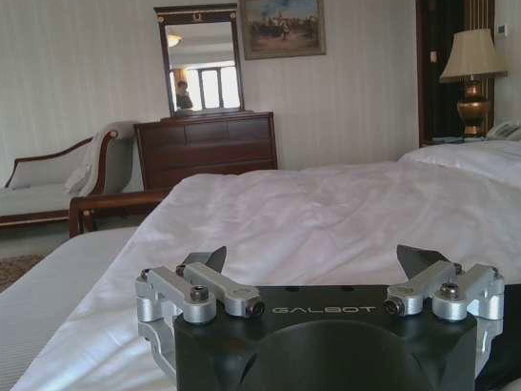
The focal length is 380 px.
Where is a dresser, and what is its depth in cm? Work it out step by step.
Pixel: (179, 148)
Edge pixels: (140, 156), (274, 137)
Size in the image = sqrt((274 - 140)**2 + (156 - 137)**2) = 135 px
Real size ~ 113.7 cm
Depth = focal length * real size / size in the image = 380 * 113.7 / 135 = 320.0 cm
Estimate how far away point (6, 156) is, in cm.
340.2
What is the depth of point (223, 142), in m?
3.222
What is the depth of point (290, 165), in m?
3.839
